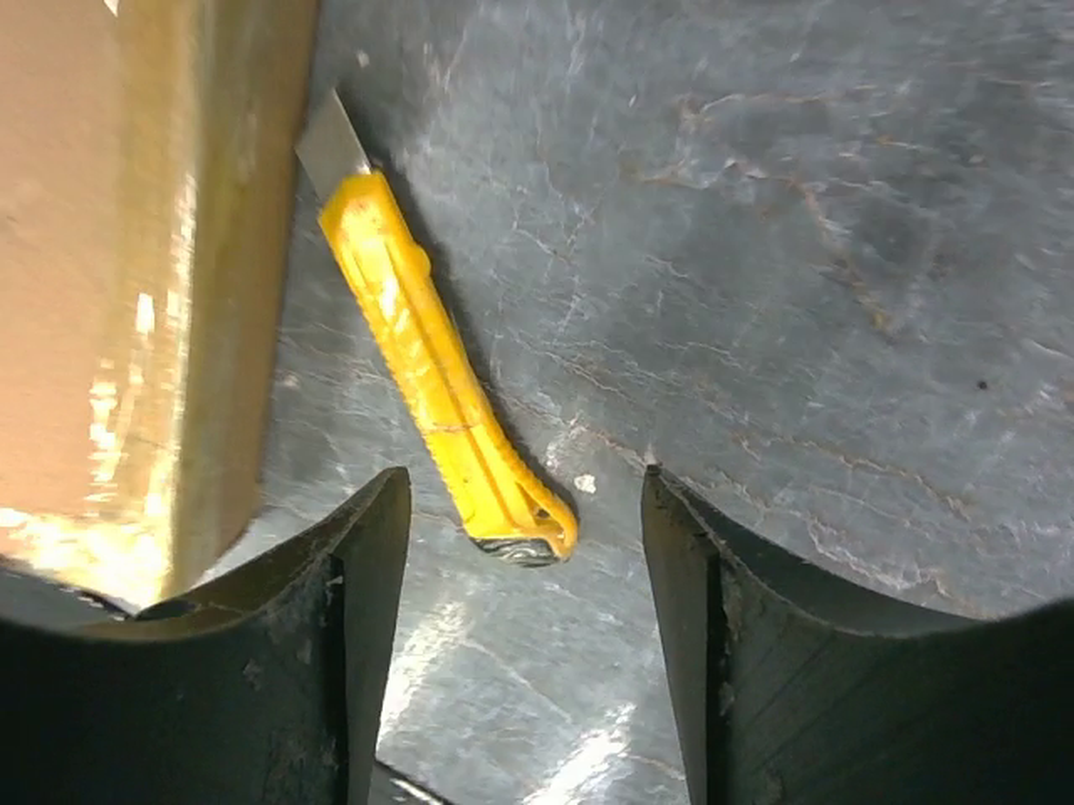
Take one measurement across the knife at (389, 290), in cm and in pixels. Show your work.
Physical span ≈ 14.6 cm
Endpoints: (303, 136), (543, 563)
Span in pixels = √((543 - 303)² + (563 - 136)²) = 490 px
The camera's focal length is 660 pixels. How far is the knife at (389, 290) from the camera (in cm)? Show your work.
Depth = focal length · physical span / span in pixels = 660 · 14.6 / 490 = 19.7 cm
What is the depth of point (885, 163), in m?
0.17
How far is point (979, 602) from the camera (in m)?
0.20
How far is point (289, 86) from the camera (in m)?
0.16
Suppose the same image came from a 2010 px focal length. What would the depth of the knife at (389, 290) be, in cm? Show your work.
Depth = focal length · physical span / span in pixels = 2010 · 14.6 / 490 = 59.9 cm
